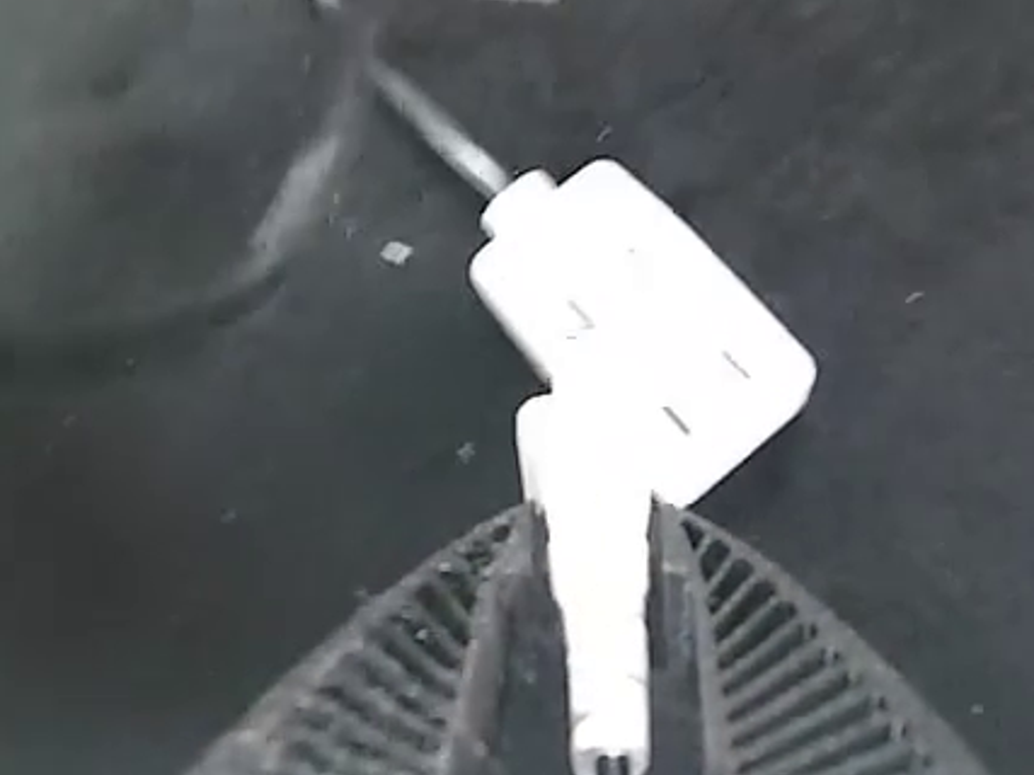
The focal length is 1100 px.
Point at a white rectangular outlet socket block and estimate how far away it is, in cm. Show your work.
Position in the image: (594, 274)
Opposite edges: (509, 189), (757, 448)
Size in the image = √((757 − 509)² + (448 − 189)²) = 359 px
Real size ≈ 5.3 cm
Distance from the camera = focal length × real size ÷ size in the image = 1100 × 5.3 ÷ 359 = 16.2 cm
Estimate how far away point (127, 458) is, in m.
0.178
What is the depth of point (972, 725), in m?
0.170
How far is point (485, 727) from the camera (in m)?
0.098
